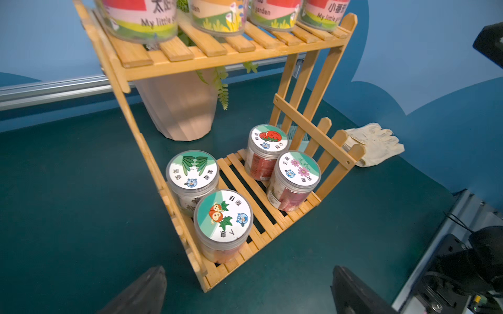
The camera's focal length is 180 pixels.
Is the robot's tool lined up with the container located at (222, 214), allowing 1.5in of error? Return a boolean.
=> False
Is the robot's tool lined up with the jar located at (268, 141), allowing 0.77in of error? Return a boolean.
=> False
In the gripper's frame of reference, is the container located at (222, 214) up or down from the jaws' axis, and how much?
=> 7.2cm down.
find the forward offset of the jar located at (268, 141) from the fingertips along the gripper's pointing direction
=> 26.5cm forward.
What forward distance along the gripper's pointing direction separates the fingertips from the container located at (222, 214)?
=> Approx. 13.0cm.
